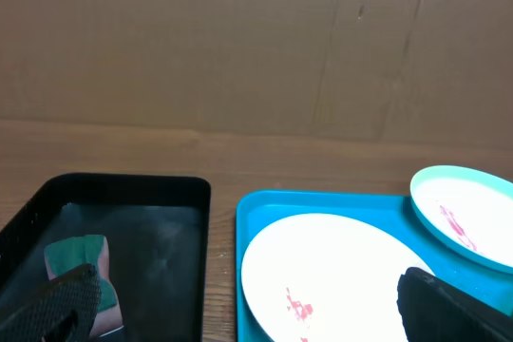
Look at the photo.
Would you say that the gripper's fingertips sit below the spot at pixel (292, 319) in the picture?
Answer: no
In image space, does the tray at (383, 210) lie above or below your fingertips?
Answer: above
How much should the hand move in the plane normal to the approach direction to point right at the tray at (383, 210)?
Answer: 180 mm to the right; 159 mm down
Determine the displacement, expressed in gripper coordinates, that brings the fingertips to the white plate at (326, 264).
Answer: 79 mm to the right; 155 mm down; 174 mm forward
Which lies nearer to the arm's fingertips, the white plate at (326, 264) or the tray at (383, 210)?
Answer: the white plate
